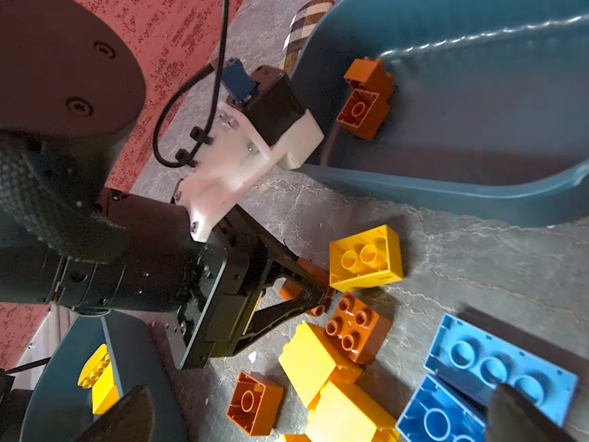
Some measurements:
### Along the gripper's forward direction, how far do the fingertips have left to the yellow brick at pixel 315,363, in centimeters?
9.1 cm

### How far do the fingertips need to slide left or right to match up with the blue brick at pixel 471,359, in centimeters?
8.4 cm right

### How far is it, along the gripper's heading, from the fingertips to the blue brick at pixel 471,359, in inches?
2.6 in

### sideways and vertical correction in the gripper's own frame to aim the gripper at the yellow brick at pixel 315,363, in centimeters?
0.3 cm right, then 9.0 cm down

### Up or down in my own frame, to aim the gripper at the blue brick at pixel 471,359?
down

